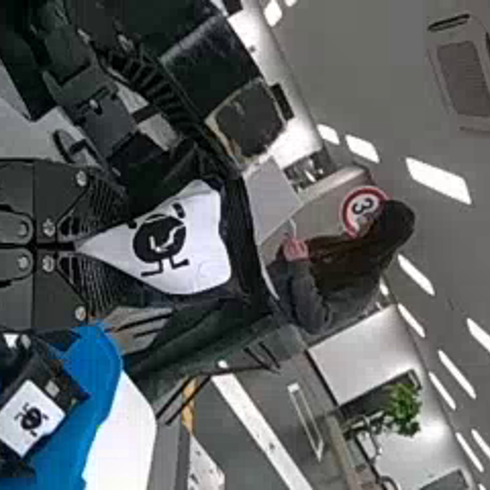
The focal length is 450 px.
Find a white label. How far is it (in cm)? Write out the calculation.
Pixel: (27, 419)
Endpoints: (7, 443), (47, 397)
Size in pixels = √((47 - 7)² + (443 - 397)²) = 61 px
Real size ≈ 5.8 cm
Depth = focal length × real size / size in pixels = 450 × 5.8 / 61 = 42.8 cm
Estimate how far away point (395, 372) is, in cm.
823.6
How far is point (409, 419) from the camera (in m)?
7.960
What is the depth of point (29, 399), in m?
0.448
